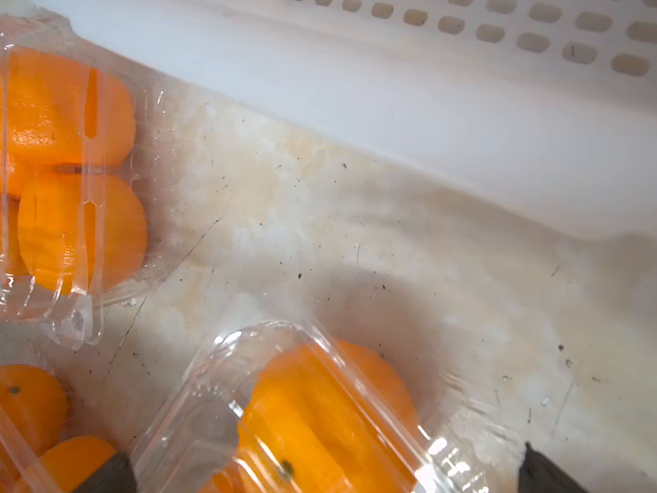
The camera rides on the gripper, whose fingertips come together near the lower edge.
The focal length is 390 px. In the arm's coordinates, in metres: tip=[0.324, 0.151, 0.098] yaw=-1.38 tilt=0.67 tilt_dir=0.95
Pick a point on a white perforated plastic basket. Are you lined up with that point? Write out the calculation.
White perforated plastic basket: at (622, 70)
Going straight down, the gripper lands at: (419, 378)
Offset right in the image ≈ 0.073 m
Offset up in the image ≈ 0.112 m
Image right, in the arm's axes = (cos(yaw), sin(yaw)) = (cos(-1.38), sin(-1.38)) = (0.190, -0.982)
Image up, in the arm's axes = (-sin(yaw), cos(yaw)) = (0.982, 0.190)
Move = offset right × image right + offset up × image up = 0.073 × (0.190, -0.982) + 0.112 × (0.982, 0.190) = (0.124, -0.050) m
Goal = tip + move = (0.324, 0.151) + (0.124, -0.050) = (0.448, 0.101) m
Distance to move = √(0.124² + (-0.050)²) = 0.134 m
Lined up (within 0.02 m)? 0.134 ≥ 0.02, so no
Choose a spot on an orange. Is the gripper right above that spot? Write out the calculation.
Orange: at (310, 435)
Going straight down, the gripper lands at: (419, 378)
Offset right in the image ≈ -0.025 m
Offset up in the image ≈ -0.010 m
Image right, in the arm's axes = (cos(yaw), sin(yaw)) = (cos(-1.38), sin(-1.38)) = (0.190, -0.982)
Image up, in the arm's axes = (-sin(yaw), cos(yaw)) = (0.982, 0.190)
Move = offset right × image right + offset up × image up = -0.025 × (0.190, -0.982) + (-0.010) × (0.982, 0.190) = (-0.015, 0.023) m
Goal = tip + move = (0.324, 0.151) + (-0.015, 0.023) = (0.309, 0.174) m
Distance to move = √((-0.015)² + 0.023²) = 0.027 m
Lined up (within 0.02 m)? 0.027 ≥ 0.02, so no
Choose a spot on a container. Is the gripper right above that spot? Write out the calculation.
Container: at (30, 226)
Going straight down, the gripper lands at: (419, 378)
Offset right in the image ≈ -0.211 m
Offset up in the image ≈ 0.065 m
Image right, in the arm's axes = (cos(yaw), sin(yaw)) = (cos(-1.38), sin(-1.38)) = (0.190, -0.982)
Image up, in the arm's axes = (-sin(yaw), cos(yaw)) = (0.982, 0.190)
Move = offset right × image right + offset up × image up = -0.211 × (0.190, -0.982) + 0.065 × (0.982, 0.190) = (0.024, 0.220) m
Goal = tip + move = (0.324, 0.151) + (0.024, 0.220) = (0.348, 0.371) m
Distance to move = √(0.024² + 0.220²) = 0.221 m
Lined up (within 0.02 m)? 0.221 ≥ 0.02, so no
